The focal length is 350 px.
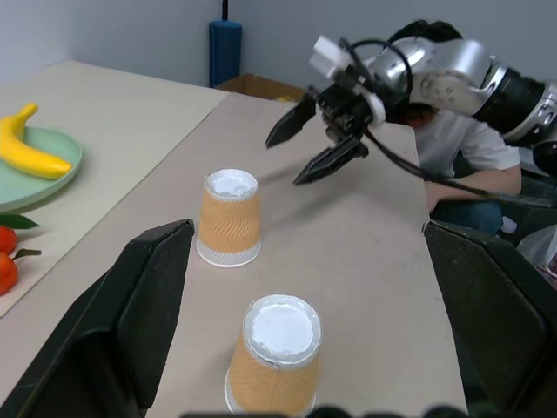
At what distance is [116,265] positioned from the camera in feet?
0.23

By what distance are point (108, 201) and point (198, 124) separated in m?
0.25

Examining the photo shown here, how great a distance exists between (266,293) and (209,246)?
0.248 feet

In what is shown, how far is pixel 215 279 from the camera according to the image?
13.46 inches

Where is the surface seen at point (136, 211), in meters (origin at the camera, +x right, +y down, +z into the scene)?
(-0.171, 0.003, 0.411)

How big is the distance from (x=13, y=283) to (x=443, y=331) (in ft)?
1.31

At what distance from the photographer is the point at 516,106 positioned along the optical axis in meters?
0.33

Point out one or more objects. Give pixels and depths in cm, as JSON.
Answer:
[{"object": "person", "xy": [461, 148], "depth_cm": 93.4}]

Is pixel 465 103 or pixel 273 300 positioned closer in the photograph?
pixel 273 300

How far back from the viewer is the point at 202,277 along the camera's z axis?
0.34 metres

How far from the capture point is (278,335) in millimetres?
211

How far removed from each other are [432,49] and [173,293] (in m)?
0.36

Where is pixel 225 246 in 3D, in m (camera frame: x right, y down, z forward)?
(-0.053, 0.037, 0.345)

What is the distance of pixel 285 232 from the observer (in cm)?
40.7

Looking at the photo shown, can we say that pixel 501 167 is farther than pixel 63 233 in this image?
Yes

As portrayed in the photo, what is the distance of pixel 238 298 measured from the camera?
32.6cm

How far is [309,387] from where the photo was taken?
0.737 feet

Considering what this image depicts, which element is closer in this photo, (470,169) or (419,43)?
(419,43)
